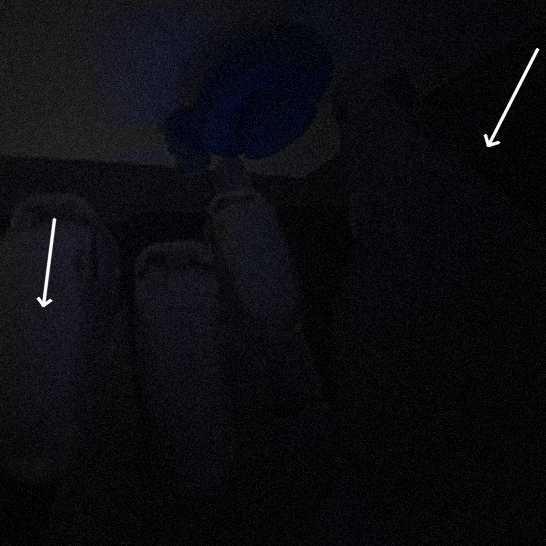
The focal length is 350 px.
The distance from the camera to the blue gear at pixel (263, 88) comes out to 12.5 cm.
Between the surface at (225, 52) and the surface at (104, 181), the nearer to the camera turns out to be the surface at (225, 52).
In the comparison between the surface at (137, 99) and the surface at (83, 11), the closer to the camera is the surface at (83, 11).
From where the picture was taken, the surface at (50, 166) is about 14.5 cm away.
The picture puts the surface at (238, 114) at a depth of 13.2 cm.
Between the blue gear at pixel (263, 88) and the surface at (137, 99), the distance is 5.2 cm.
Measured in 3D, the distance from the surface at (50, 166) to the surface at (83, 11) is 8.3 cm.
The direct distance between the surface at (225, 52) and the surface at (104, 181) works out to 9.9 cm.
